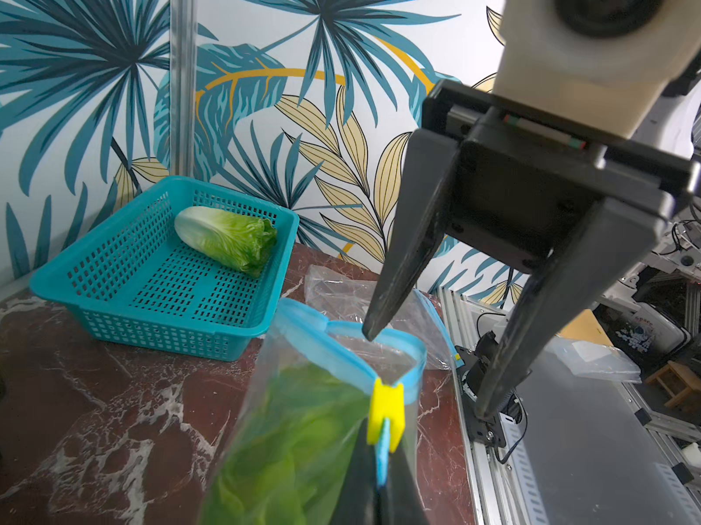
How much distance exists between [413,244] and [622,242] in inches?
2.69

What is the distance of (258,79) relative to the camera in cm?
65.4

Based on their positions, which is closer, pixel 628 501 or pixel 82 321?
pixel 82 321

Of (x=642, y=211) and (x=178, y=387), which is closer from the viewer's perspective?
(x=642, y=211)

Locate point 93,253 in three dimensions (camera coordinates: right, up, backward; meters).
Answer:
(-0.349, 0.012, -0.438)

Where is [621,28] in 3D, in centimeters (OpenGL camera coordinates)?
(6.0, 4.9, -5.9)

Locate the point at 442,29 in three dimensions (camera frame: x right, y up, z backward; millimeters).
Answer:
(179, 419, -549)

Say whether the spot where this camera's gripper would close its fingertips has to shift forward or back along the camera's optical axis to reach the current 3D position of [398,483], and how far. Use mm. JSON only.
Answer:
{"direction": "back", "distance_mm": 29}

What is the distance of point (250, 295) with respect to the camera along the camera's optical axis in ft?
1.922

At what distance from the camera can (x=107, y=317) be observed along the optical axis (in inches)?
15.47

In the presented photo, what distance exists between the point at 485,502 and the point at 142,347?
0.541 m

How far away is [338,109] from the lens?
0.653m

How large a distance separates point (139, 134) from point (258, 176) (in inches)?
9.32

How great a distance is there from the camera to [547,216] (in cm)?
11.5

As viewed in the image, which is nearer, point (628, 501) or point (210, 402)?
point (210, 402)

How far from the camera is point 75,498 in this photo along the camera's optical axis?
31.7cm

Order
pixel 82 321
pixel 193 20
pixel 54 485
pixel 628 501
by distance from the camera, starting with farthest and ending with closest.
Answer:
pixel 193 20 → pixel 628 501 → pixel 82 321 → pixel 54 485

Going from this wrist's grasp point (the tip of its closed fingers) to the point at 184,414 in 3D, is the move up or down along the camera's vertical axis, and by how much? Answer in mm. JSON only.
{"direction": "down", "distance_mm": 133}

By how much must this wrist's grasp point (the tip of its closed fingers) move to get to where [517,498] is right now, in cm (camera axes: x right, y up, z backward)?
(25.1, -29.3, -34.1)

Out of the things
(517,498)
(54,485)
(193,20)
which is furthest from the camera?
(193,20)

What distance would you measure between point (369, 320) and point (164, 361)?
43.9cm

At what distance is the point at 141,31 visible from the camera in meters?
0.561

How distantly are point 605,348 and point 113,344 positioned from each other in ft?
3.643

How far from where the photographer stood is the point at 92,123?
1.751ft

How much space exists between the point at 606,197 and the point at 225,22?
2.488ft

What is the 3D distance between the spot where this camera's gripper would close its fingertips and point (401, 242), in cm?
6.3

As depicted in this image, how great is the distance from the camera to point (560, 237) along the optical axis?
0.392 feet
